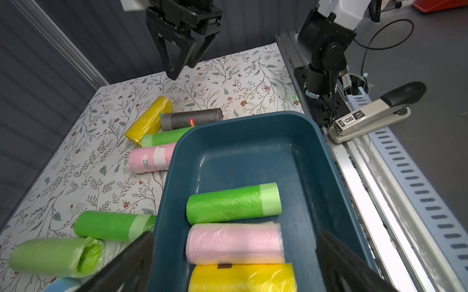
### A guess about which side of the yellow roll @ [147, 125] the green roll @ [249, 202] is on turned out correct. Which side was guessed, right or left?
1. left
2. right
2.

### In a mirror-image copy of this picture, where would the green roll @ [249, 202] be relative to the yellow roll @ [147, 125]: left or right?
1. right
2. left
2.

### Scanning the photo from top to bottom, do you reach the green roll @ [249, 202] before the yellow roll @ [147, 125]?
1. no
2. yes
1.

### Towing the yellow roll @ [147, 125] and the pink roll @ [218, 242] away from the lens together, is the pink roll @ [218, 242] the trailing one?
1. yes
2. no
1.

